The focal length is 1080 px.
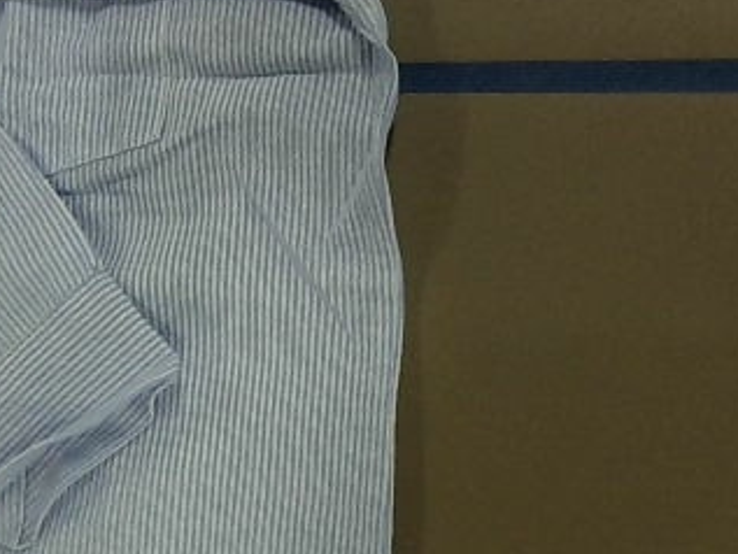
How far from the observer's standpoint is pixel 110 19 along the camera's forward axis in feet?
1.192

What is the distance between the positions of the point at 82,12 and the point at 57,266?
0.289 ft

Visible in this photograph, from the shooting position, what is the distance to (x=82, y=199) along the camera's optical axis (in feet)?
1.191

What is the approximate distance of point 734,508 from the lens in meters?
0.320

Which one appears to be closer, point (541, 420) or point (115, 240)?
point (541, 420)

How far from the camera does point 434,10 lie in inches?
13.60

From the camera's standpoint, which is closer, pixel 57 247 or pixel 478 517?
pixel 478 517

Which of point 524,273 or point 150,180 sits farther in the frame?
point 150,180

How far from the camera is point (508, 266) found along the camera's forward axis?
0.336 metres

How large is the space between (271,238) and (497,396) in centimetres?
8.8

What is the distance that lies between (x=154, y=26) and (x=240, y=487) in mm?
156

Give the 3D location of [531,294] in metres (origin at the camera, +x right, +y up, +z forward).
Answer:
(0.050, -0.005, 0.335)

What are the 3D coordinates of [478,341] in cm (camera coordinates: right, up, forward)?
(3.4, -2.0, 33.7)

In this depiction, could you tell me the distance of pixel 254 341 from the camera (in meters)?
0.349

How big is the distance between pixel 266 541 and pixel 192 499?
2.8 cm

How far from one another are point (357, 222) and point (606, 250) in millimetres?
77

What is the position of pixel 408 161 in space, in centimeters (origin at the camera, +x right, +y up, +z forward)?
(1.2, 3.7, 34.4)

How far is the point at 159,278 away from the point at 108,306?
0.78 inches

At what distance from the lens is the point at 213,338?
35.2 centimetres

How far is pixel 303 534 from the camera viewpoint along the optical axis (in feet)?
1.126

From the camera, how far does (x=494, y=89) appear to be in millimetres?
341
